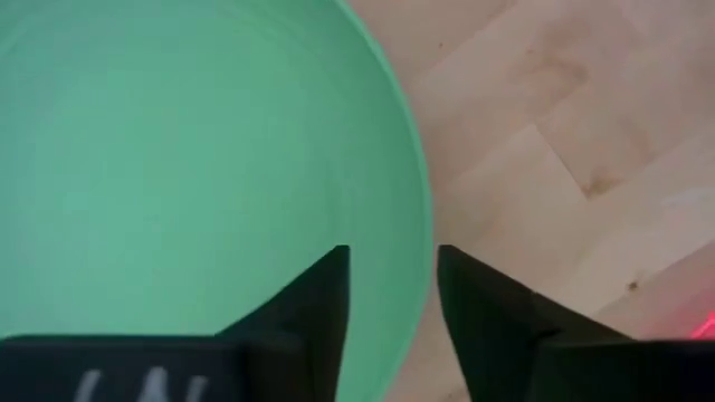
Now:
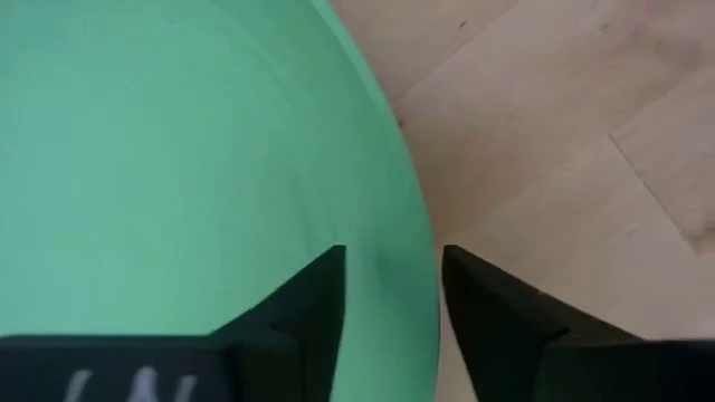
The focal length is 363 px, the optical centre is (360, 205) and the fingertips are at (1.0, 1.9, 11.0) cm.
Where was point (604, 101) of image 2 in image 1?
[530, 101]
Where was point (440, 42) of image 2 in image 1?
[427, 55]
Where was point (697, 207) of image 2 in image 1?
[589, 168]
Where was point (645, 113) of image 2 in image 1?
[555, 109]
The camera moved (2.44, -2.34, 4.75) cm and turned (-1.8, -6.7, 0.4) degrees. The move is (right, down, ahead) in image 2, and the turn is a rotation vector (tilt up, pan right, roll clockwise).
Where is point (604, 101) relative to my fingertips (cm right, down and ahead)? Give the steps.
In image 1: (530, 101)
Lens distortion: small
Corrected for the turn = (530, 101) rotated by (1.8, 6.7, -0.4) degrees = (586, 80)
Parallax in y = 80 - 101 = -21 px
Pixels from centre = 80 - 205 = -125 px
Depth = (focal length * move down - pixels from centre * move ahead) / parallax = (363 * (-2.34) - (-125) * 4.75) / (-21) = (-849.42 - (-593.75)) / (-21) = -255.67 / (-21) = 12.2 cm
Right of the camera: about 8.4 cm
Down from the camera: about -3.5 cm
From the fingertips = (right, down, depth) - fingertips = (8.4, -3.5, 12.2) - (1.0, 1.9, 11.0) = (7.4, -5.4, 1.2) cm
Is that point where the fingertips would close? no
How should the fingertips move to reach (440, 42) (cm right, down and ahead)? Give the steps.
In image 1: (427, 55)
Lens distortion: small
Corrected for the turn = (427, 55) rotated by (1.8, 6.7, -0.4) degrees = (472, 36)
Parallax in x = 472 - 440 = 32 px
Pixels from centre = 472 - 360 = 112 px
Depth = (focal length * move right - pixels from centre * move ahead) / parallax = (363 * 2.44 - 112 * 4.75) / 32 = (885.72 - 532) / 32 = 353.72 / 32 = 11.1 cm
Right of the camera = (x - centre x) * depth / focal length = (440 - 360) * 11.1 / 363 = 2.4 cm
Down from the camera = (y - centre y) * depth / focal length = (42 - 205) * 11.1 / 363 = -5.0 cm
From the fingertips = (right, down, depth) - fingertips = (2.4, -5.0, 11.1) - (1.0, 1.9, 11.0) = (1.4, -6.9, 0.1) cm
Is that point where the fingertips would close? no
